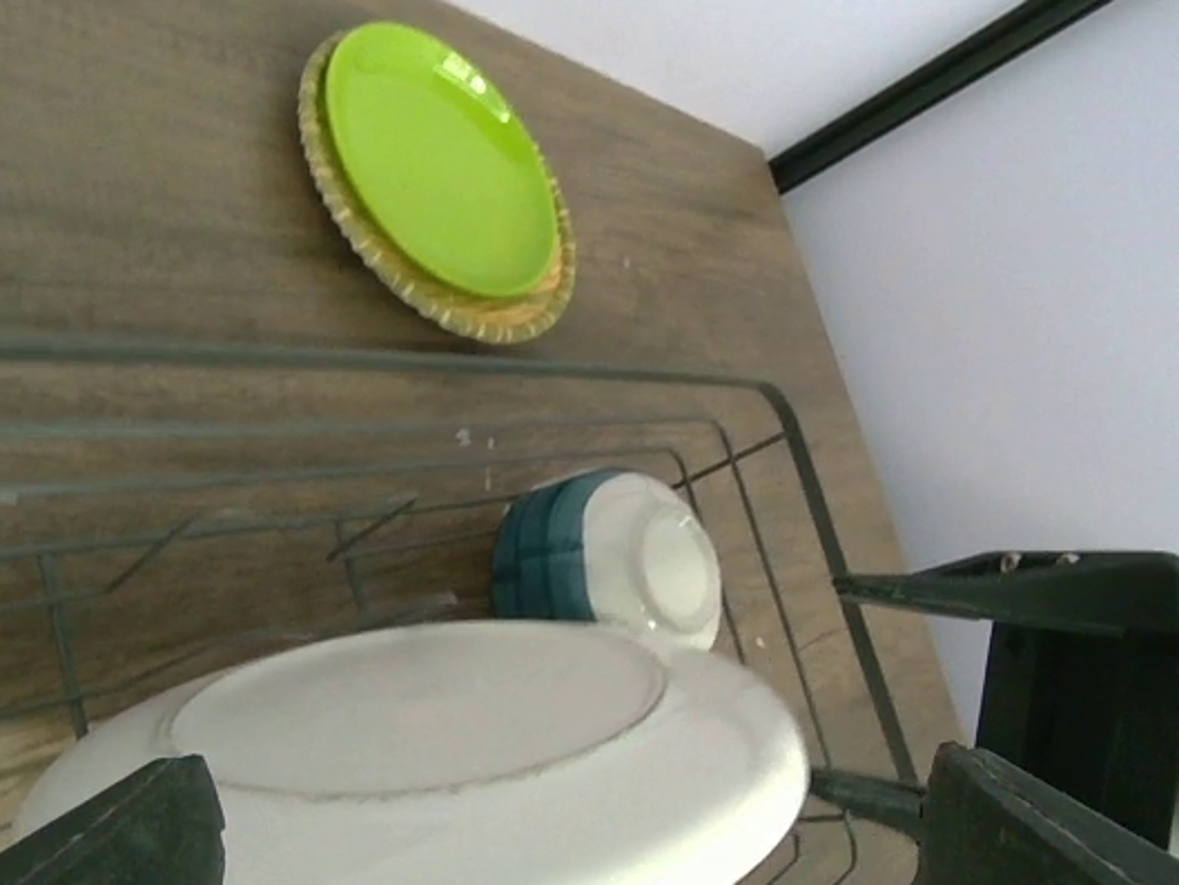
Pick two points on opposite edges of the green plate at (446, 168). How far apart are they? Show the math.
True size ~ 15.0 cm
Edge pixels: (342, 42), (540, 280)
Size in pixels = sqrt((540 - 342)**2 + (280 - 42)**2) = 310 px
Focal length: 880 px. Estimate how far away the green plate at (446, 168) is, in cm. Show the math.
Depth = focal length * true size / size in pixels = 880 * 15.0 / 310 = 42.6 cm
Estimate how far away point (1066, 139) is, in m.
0.739
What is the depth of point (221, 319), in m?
0.356
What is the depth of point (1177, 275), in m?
0.694
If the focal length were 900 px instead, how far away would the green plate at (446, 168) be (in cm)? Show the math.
Depth = focal length * true size / size in pixels = 900 * 15.0 / 310 = 43.5 cm
